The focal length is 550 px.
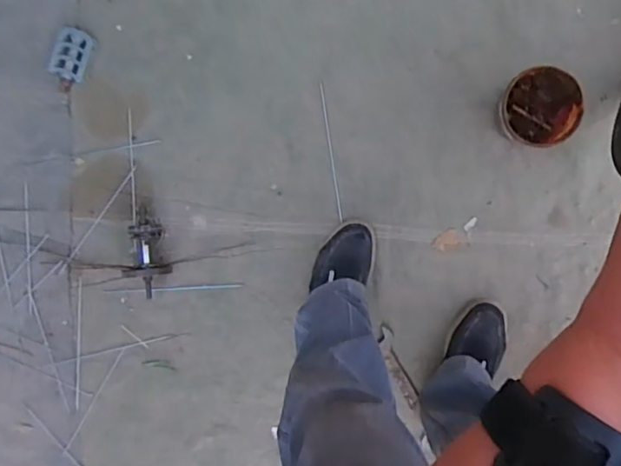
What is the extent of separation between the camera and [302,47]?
95.5cm

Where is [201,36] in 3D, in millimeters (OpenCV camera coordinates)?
(-183, -334, 953)

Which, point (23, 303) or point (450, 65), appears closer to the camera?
point (450, 65)

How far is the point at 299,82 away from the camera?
0.963 meters

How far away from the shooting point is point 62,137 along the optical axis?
0.993 meters

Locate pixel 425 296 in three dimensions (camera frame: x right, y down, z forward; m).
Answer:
(0.211, 0.117, 1.003)

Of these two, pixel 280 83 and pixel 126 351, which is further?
pixel 126 351

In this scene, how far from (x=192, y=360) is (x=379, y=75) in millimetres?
630

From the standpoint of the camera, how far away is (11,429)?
112.3cm

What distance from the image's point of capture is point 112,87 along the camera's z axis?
97.5cm

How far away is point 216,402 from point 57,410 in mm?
301

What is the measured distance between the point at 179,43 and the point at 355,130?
33.4cm

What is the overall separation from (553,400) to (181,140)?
2.950 feet

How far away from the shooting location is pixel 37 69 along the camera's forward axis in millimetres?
966

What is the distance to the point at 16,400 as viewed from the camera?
3.572 feet

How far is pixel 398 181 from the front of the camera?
98.8 centimetres

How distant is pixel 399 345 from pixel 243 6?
66.3cm

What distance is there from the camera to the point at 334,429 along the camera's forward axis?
1.900 feet

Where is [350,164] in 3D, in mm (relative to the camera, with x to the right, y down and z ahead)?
(72, -122, 985)

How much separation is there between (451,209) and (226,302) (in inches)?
17.72

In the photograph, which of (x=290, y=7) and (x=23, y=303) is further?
(x=23, y=303)
